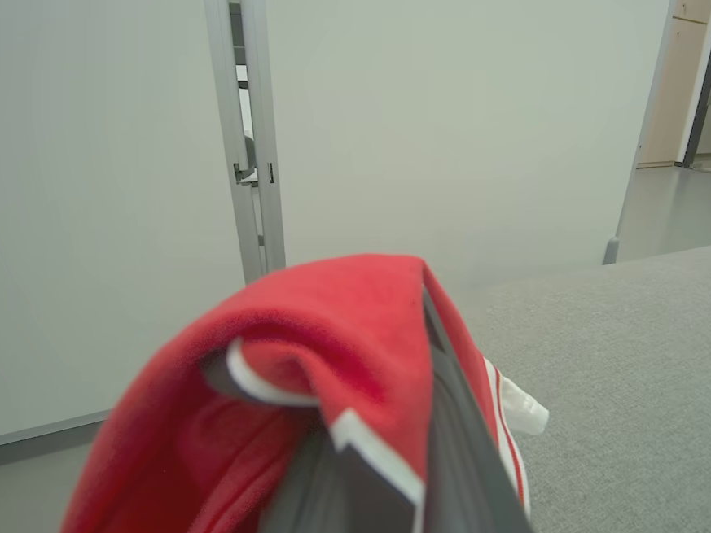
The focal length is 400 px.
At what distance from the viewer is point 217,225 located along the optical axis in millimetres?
701

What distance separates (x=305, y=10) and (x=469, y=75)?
327 millimetres

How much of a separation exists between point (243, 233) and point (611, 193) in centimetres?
92.8

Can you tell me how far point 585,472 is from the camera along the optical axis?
0.267 metres

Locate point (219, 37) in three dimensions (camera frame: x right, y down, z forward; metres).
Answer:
(-0.204, -0.345, 0.598)

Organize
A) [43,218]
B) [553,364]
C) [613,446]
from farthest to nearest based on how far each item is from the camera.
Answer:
1. [43,218]
2. [553,364]
3. [613,446]

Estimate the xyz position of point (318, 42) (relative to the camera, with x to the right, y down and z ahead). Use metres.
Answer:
(-0.059, -0.364, 0.642)

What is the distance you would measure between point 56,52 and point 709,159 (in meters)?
4.569

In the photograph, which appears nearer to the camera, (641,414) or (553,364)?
(641,414)

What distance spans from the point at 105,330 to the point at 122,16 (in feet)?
1.601

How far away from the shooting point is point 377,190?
2.540 feet

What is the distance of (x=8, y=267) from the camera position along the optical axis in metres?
0.611

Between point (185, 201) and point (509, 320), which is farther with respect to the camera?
point (185, 201)

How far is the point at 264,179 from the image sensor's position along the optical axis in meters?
0.698

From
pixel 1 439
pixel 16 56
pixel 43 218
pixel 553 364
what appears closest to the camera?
pixel 553 364

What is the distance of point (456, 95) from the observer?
2.471ft

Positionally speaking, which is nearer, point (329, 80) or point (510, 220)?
point (329, 80)

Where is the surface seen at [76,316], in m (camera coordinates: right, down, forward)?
(-0.456, 0.082, 0.672)

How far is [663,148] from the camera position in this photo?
3.126 metres

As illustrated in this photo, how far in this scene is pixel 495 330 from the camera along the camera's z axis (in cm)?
42.8

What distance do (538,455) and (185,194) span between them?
61.5 cm

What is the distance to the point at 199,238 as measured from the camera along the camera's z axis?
69.7cm

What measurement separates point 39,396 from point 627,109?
1365mm
